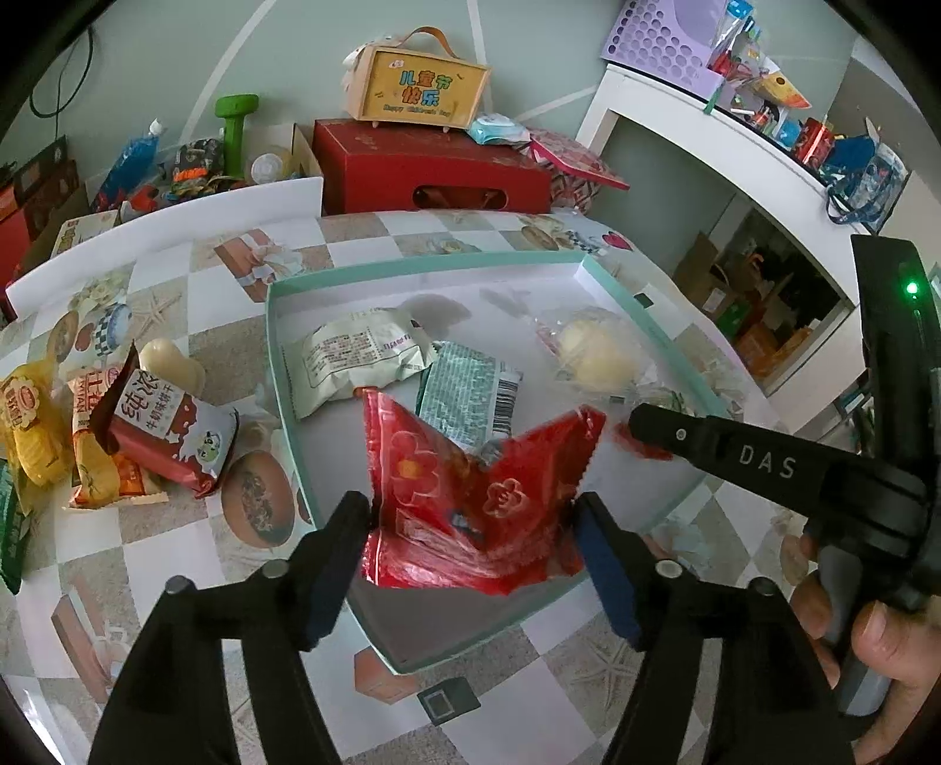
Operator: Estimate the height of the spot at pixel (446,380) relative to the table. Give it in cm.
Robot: It's 2.9 centimeters up.
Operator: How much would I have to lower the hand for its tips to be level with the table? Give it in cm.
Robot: I'd estimate 5.1 centimeters.
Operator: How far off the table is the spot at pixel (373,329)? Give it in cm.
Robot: It's 2.2 centimeters up.
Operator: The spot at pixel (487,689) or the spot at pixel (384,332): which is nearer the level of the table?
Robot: It's the spot at pixel (487,689).
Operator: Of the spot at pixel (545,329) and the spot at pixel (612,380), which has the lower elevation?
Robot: It's the spot at pixel (545,329).
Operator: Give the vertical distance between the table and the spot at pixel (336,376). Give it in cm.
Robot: Its height is 2.0 centimeters.
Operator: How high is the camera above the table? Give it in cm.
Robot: It's 17.5 centimeters up.
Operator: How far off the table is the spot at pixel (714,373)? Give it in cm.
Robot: Its height is 2.2 centimeters.
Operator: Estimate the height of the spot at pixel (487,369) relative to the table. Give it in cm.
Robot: Its height is 3.1 centimeters.
